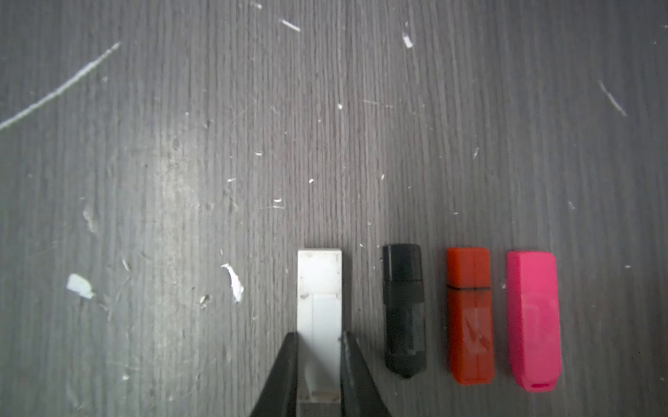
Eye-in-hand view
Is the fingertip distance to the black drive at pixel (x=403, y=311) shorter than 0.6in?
No
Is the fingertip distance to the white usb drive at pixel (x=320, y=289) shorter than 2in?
Yes
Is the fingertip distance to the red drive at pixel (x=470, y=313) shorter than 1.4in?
No
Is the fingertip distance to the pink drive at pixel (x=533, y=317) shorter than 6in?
Yes
